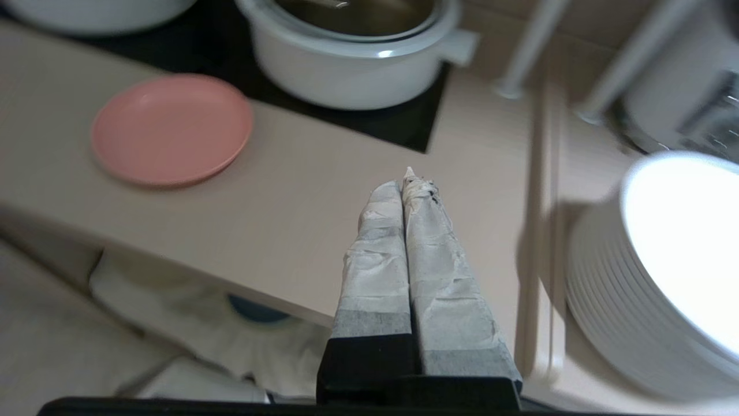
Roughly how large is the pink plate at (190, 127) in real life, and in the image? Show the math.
Real size ≈ 19.1 cm
Endpoints: (92, 147), (251, 115)
Size in the image = sqrt((251 - 92)^2 + (147 - 115)^2) = 162 px
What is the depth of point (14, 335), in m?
1.056
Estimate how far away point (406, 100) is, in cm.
56.0
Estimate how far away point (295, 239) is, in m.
0.425
